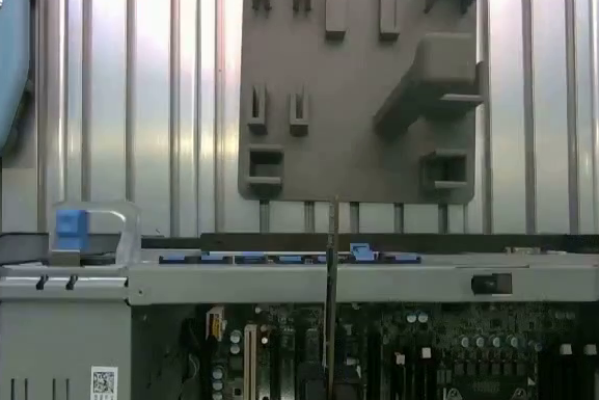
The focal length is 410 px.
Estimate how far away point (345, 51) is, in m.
0.359
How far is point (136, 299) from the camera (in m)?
0.192
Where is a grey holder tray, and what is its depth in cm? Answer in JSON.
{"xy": [361, 72], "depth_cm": 35.8}
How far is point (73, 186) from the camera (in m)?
0.360
